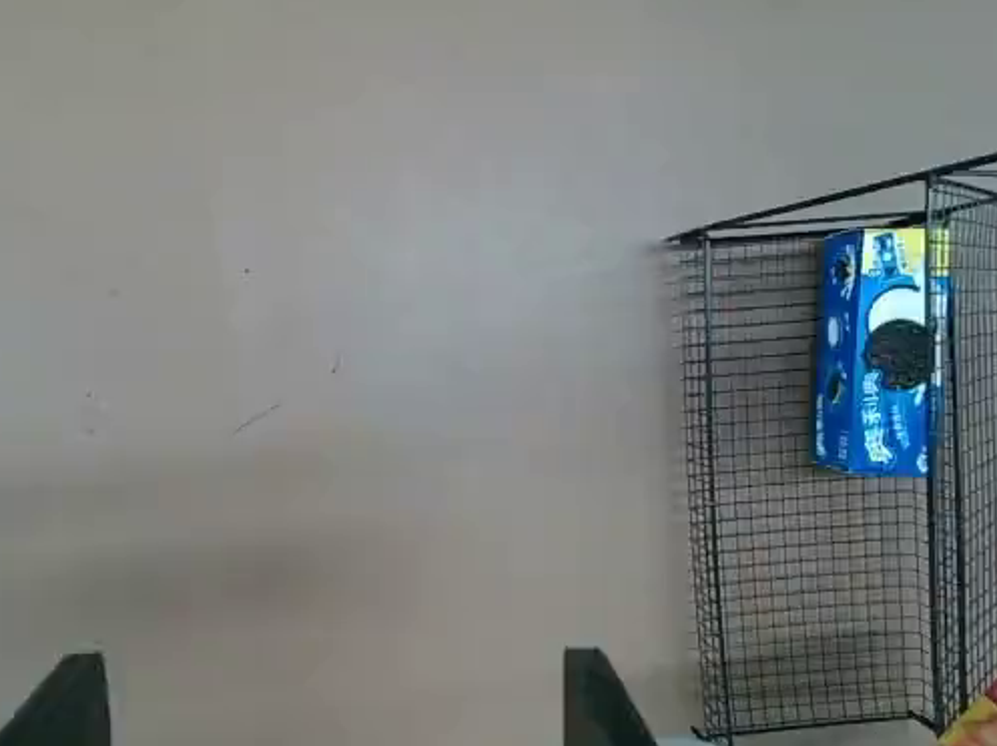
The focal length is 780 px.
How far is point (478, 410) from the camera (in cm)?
60.6
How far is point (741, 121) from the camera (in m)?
0.596
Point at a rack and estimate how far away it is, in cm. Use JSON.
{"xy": [711, 482], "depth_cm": 61.0}
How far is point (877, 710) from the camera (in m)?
0.617
